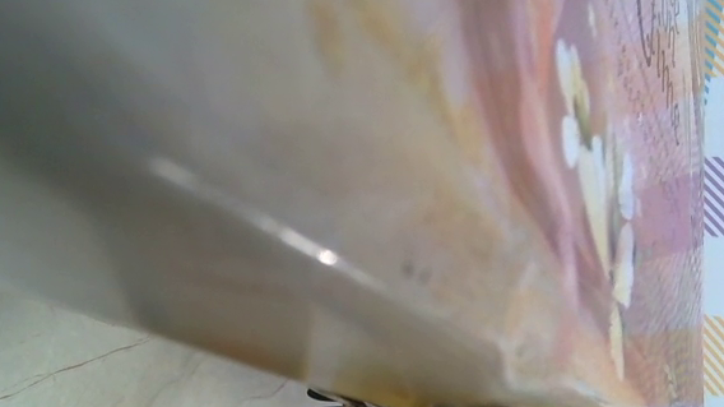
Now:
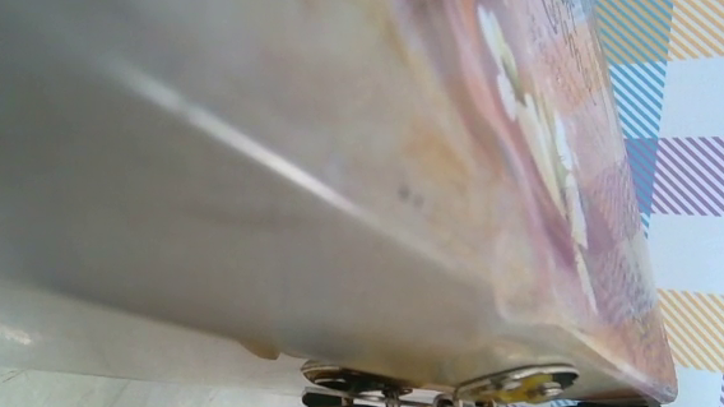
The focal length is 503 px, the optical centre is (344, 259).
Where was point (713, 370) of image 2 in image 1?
out of view
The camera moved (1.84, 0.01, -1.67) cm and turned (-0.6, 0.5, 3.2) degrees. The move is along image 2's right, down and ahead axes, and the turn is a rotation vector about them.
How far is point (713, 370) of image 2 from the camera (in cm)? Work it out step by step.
In image 1: out of view, so can't triangulate
Estimated depth: about 56.5 cm
